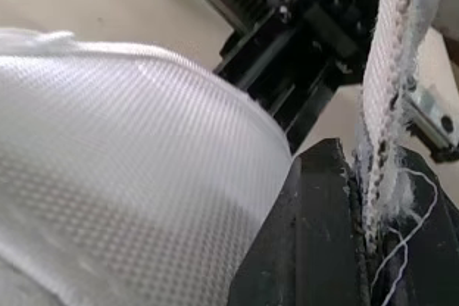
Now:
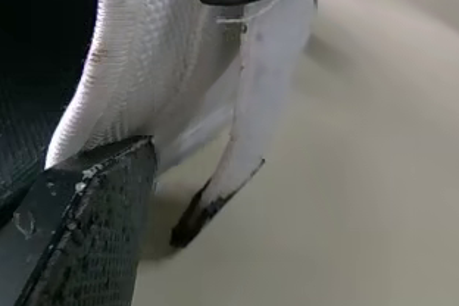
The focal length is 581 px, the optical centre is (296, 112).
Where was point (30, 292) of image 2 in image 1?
on the gripper
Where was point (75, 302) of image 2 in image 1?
on the gripper
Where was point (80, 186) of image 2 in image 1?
on the gripper
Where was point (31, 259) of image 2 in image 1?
on the gripper
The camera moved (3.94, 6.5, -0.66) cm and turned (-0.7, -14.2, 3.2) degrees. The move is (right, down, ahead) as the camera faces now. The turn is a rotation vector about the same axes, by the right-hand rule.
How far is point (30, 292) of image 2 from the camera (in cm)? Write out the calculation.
In image 1: it moves with the camera, so can't triangulate
Estimated depth ≈ 5.8 cm
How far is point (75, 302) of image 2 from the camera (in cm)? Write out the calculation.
In image 1: it moves with the camera, so can't triangulate
Estimated depth ≈ 6.7 cm
